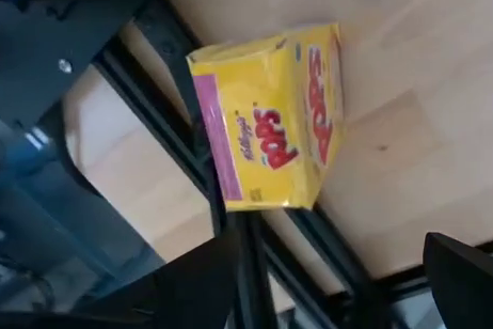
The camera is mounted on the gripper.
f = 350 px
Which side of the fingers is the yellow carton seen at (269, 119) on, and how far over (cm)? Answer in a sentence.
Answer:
The side offset from the fingertips to the yellow carton seen at (269, 119) works out to 2.1cm left.
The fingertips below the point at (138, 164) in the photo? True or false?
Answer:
True.
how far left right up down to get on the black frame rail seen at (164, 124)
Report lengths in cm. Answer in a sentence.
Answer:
Aiming the tool tip at the black frame rail seen at (164, 124) without moving forward requires 11.6cm left and 0.9cm up.
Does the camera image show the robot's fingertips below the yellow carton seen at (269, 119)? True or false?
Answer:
True.
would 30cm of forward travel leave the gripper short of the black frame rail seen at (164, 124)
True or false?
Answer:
False.
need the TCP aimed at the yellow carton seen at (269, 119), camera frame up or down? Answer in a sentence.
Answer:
In this camera frame, the fingers aim at the yellow carton seen at (269, 119) once they move up.
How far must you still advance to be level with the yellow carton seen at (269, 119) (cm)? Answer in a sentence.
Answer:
Looking down the gripper's axis, the fingertips are behind the yellow carton seen at (269, 119) by 3.5cm.
